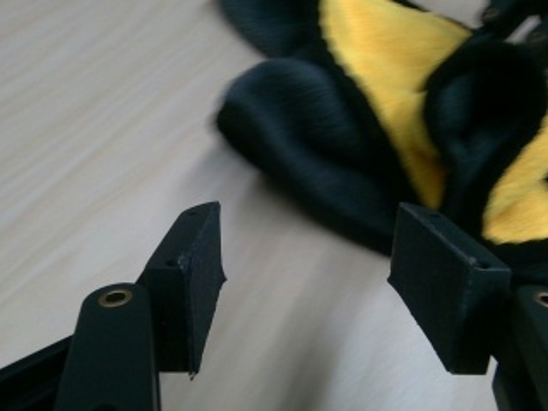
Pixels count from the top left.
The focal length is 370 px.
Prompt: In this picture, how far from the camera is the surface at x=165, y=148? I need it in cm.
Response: Roughly 18.6 centimetres.

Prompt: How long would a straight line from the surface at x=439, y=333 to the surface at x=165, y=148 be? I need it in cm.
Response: Roughly 15.1 centimetres.

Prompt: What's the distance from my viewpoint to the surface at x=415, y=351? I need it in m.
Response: Roughly 0.137 metres.

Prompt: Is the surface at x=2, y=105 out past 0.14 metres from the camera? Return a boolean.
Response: True

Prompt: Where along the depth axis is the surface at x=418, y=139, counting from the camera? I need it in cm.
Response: Roughly 15.6 centimetres.

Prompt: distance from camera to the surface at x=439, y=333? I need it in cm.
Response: Roughly 7.7 centimetres.

